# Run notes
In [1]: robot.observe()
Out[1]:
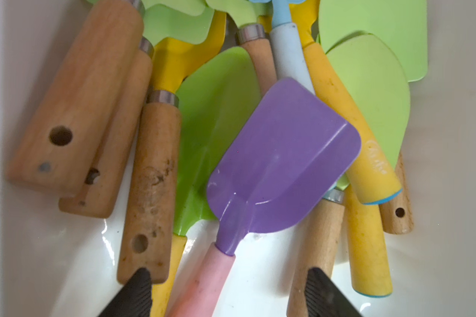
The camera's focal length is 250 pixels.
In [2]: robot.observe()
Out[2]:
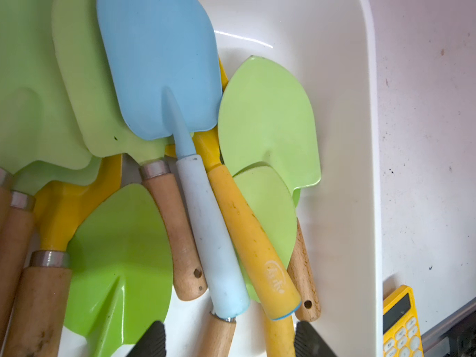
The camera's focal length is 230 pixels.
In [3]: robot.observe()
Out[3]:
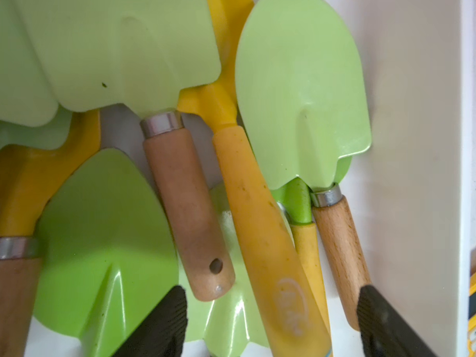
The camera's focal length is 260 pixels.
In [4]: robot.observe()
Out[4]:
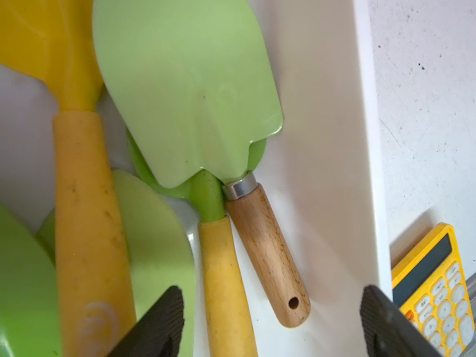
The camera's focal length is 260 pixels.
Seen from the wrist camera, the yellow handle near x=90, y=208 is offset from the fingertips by 6.7 cm to the left.
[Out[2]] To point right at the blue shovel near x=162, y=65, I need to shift 3.9 cm to the left and 9.5 cm up.
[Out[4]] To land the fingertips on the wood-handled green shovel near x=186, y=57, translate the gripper 3.7 cm to the left, 7.2 cm up and 5.8 cm forward.
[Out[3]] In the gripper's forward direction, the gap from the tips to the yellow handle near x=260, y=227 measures 2.4 cm.
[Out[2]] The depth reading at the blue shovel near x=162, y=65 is 13.5 cm.
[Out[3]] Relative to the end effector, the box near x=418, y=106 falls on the right.
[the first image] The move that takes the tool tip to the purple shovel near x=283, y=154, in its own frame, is 3.0 cm to the right, 2.1 cm up and 5.5 cm forward.
